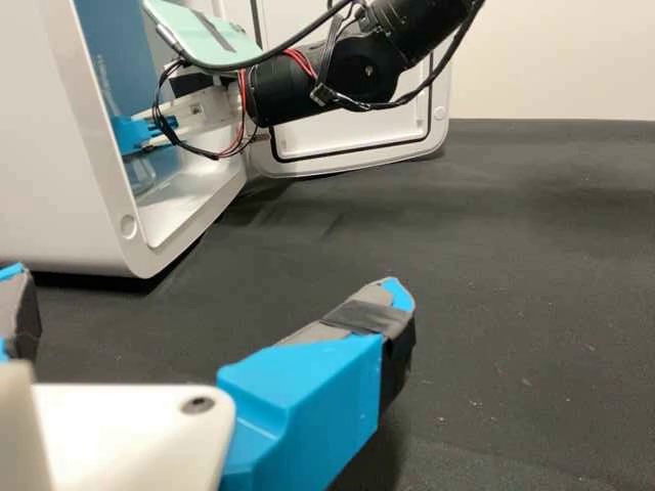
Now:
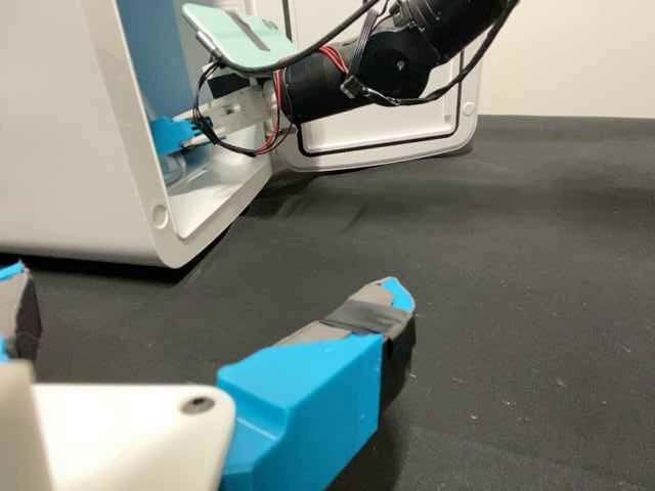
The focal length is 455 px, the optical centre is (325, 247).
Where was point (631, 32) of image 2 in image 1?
[596, 36]
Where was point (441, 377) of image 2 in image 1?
[410, 380]
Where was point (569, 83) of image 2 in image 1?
[538, 86]
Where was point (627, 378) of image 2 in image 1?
[590, 376]
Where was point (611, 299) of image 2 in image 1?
[575, 298]
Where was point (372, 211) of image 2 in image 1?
[346, 216]
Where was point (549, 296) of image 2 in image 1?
[516, 296]
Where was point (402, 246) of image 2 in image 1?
[375, 250]
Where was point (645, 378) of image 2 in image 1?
[606, 375]
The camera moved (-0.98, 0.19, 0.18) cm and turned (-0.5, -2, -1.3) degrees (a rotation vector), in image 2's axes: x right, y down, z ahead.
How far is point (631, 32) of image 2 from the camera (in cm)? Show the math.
Match in image 1: (596, 36)
Lens distortion: small
Corrected for the turn = (596, 36) rotated by (0.5, 2, 1.3) degrees = (624, 33)
Parallax in x = 624 − 631 = -7 px, too small to triangulate
Estimated depth ≈ 64.3 cm
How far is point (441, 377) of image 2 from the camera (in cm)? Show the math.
Match in image 1: (410, 380)
Lens distortion: small
Corrected for the turn = (410, 380) rotated by (0.5, 2, 1.3) degrees = (423, 379)
Parallax in x = 423 − 441 = -18 px
Pixels from centre = 423 − 325 = 98 px
Depth = (focal length × move right − pixels from centre × move ahead) ÷ parallax = (455 × (-0.98) − 98 × 0.18) ÷ (-18) = (-445.9 − 17.64) ÷ (-18) = -463.54 ÷ (-18) = 25.8 cm
